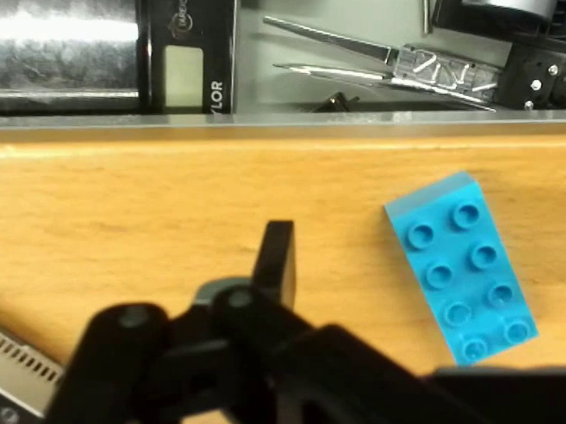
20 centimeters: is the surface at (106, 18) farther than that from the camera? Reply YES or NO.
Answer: YES
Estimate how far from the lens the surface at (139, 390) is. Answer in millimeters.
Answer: 92 millimeters
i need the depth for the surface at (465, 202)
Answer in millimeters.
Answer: 207 millimeters
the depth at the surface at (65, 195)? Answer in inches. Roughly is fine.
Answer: 9 inches
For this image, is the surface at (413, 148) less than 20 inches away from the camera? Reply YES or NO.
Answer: YES
